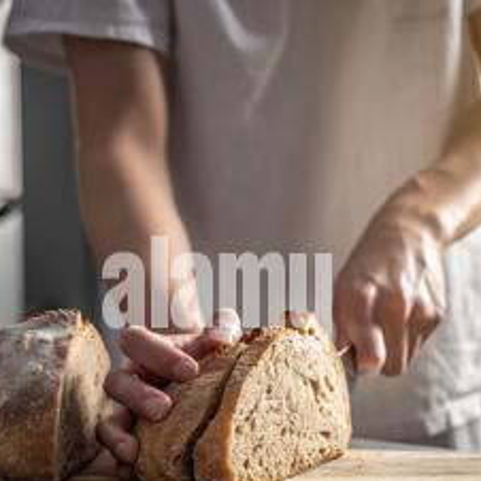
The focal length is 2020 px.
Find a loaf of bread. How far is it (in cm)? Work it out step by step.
Position in the image: (252, 413)
Opposite edges: (139, 477), (341, 365)
Size in the image = sqrt((341 - 139)^2 + (477 - 365)^2) = 231 px
Real size: about 14.2 cm
Depth = focal length * real size / size in the image = 2020 * 14.2 / 231 = 124.2 cm
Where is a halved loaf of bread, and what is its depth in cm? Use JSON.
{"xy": [28, 403], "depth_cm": 122.3}
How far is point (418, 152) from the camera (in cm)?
162.4
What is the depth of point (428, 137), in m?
1.622
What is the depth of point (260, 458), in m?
1.227
